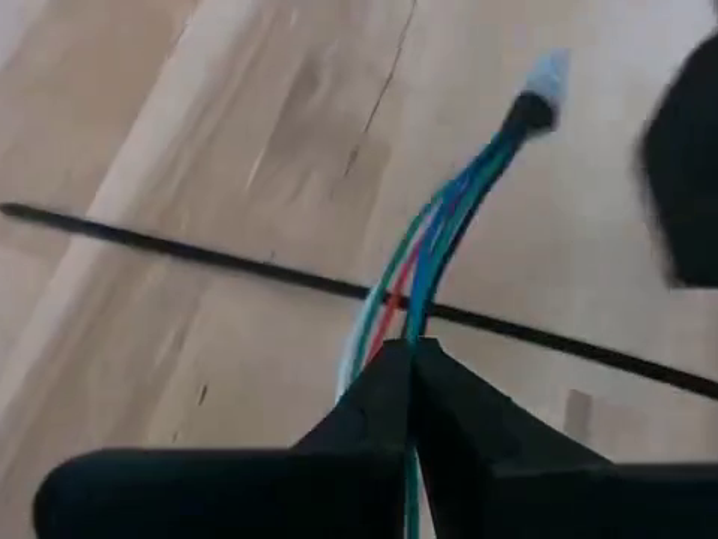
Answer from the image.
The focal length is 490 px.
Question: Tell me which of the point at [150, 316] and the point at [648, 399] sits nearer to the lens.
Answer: point at [150, 316]

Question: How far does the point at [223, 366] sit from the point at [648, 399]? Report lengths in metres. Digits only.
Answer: 0.159

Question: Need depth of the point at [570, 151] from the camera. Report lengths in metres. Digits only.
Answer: 0.208

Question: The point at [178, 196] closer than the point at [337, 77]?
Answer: Yes.

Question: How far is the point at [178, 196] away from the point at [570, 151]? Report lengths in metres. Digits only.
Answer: 0.160

